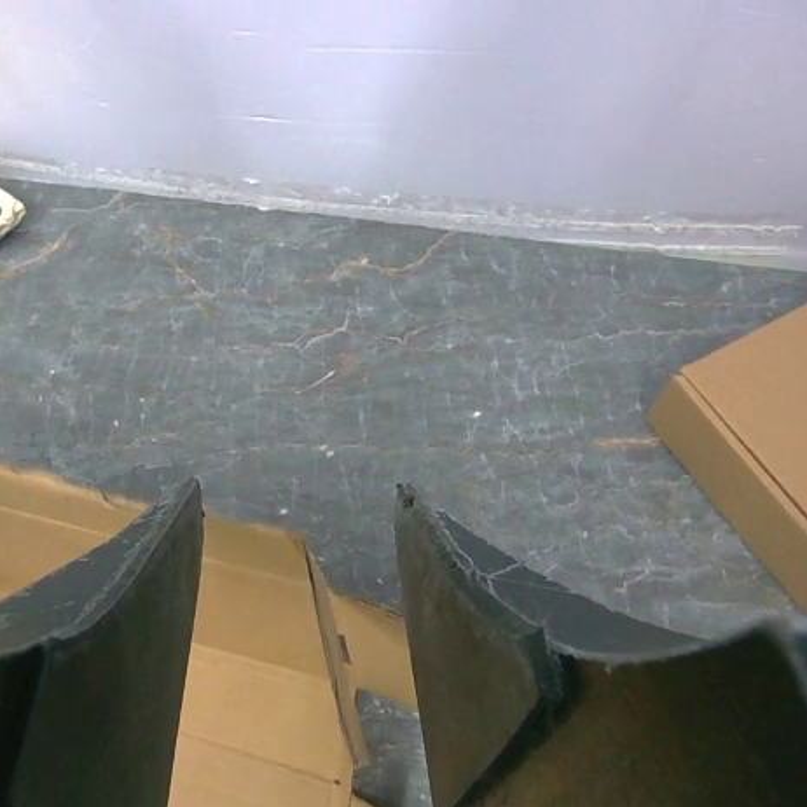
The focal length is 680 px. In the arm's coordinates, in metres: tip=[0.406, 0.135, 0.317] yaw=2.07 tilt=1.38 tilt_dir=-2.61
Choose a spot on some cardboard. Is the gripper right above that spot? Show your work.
Cardboard: at (762, 418)
Going straight down, the gripper lands at: (374, 680)
Error right in the image: about 0.229 m
Error up in the image: about 0.126 m
Image right, in the arm's axes = (cos(yaw), sin(yaw)) = (cos(2.07), sin(2.07)) = (-0.479, 0.878)
Image up, in the arm's axes = (-sin(yaw), cos(yaw)) = (-0.878, -0.479)
Move = error right * image right + error up * image up = 0.229 * (-0.479, 0.878) + 0.126 * (-0.878, -0.479) = (-0.220, 0.141) m
New position = tip + move = (0.406, 0.135) + (-0.220, 0.141) = (0.186, 0.276) m
Length of the move = sqrt((-0.220)^2 + 0.141^2) = 0.261 m
Lined up (within 0.02 m)? 0.261 >= 0.02, so no
